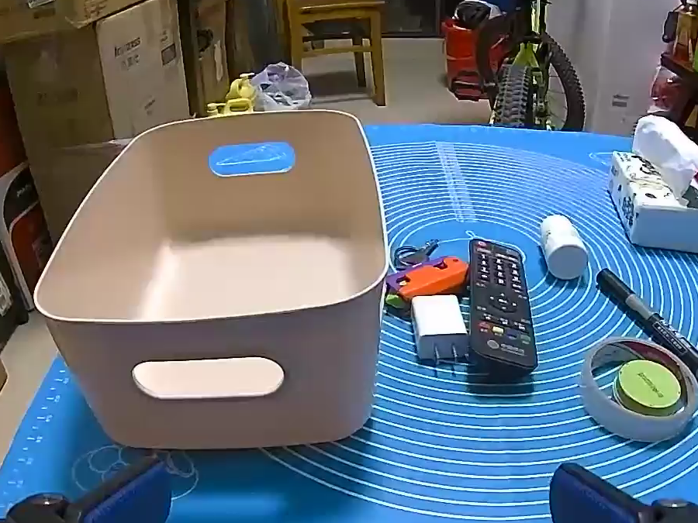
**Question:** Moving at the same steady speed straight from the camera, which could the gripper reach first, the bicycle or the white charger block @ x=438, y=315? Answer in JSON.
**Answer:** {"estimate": "the white charger block"}

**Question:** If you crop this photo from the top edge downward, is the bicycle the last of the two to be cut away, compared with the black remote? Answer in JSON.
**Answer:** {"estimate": "no"}

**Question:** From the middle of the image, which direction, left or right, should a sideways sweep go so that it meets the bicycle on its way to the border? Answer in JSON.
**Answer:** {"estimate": "right"}

